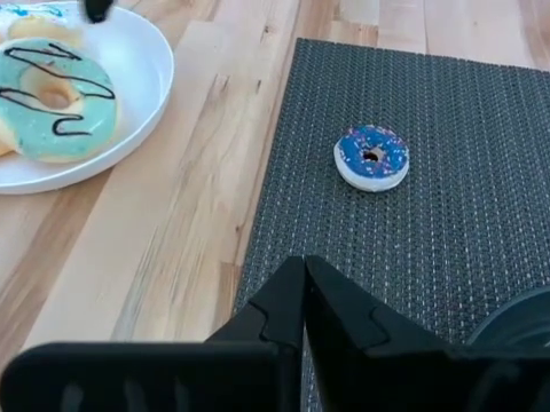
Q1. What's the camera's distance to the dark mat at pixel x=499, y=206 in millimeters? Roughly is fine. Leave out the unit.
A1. 246

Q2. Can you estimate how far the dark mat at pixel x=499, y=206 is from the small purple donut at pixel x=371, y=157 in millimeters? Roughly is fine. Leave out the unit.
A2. 90

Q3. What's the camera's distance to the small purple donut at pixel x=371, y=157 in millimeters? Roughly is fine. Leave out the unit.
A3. 248

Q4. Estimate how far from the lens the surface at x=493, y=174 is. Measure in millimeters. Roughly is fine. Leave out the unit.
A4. 260

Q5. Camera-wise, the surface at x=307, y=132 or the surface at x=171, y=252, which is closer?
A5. surface at x=171, y=252

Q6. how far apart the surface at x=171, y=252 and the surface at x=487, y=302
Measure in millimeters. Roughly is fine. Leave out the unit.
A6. 185

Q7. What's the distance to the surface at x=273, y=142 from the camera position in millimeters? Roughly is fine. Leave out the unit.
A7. 270

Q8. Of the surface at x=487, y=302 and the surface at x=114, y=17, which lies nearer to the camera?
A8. surface at x=487, y=302

